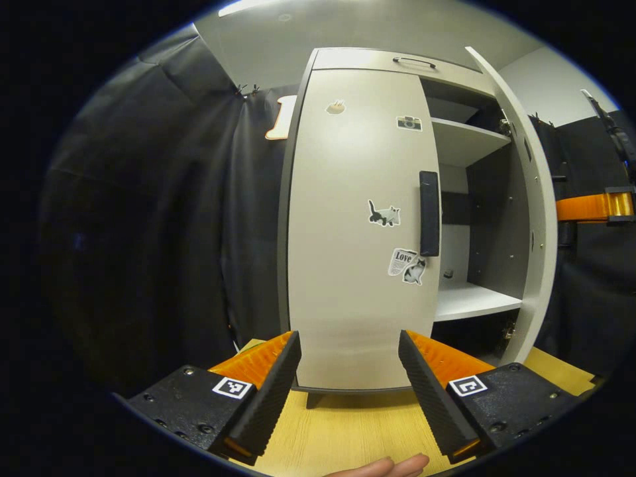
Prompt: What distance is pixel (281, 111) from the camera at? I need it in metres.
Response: That's 0.753 metres.

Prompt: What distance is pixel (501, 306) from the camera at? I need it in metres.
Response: That's 0.298 metres.

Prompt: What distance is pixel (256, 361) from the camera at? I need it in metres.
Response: That's 0.100 metres.

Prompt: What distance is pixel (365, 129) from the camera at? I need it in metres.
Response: That's 0.318 metres.

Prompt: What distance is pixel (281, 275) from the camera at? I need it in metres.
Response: That's 0.333 metres.

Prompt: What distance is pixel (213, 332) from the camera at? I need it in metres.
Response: That's 0.681 metres.

